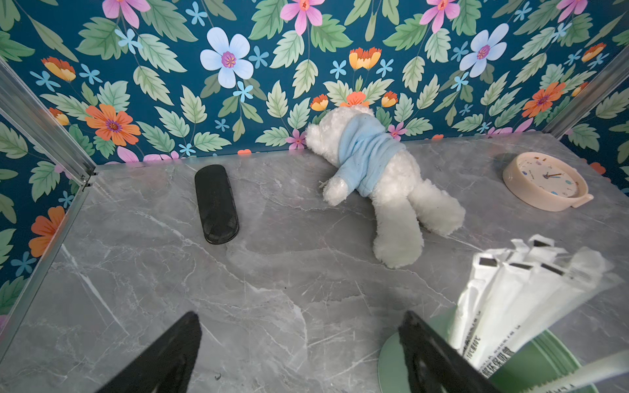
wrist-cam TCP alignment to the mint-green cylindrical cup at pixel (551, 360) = 19.5 cm to the right; 9.6 cm down.
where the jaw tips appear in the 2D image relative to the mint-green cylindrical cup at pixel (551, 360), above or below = Above.
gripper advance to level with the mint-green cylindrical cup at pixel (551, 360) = 3.7 cm.
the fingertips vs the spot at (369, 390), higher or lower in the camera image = Higher.
